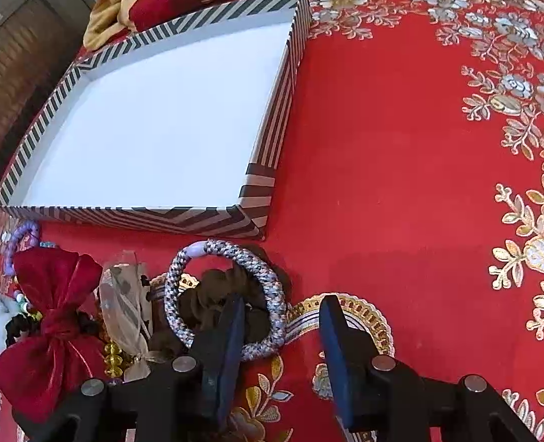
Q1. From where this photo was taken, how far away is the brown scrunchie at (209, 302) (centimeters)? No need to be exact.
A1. 13 centimeters

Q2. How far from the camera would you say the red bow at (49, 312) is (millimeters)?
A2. 135 millimeters

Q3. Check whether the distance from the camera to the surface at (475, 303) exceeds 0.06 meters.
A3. yes

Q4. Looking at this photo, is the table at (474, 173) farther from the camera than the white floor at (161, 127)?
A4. no

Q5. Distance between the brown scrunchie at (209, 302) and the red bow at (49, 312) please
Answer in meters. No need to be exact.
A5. 0.10 meters

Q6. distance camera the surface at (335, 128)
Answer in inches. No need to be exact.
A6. 7 inches

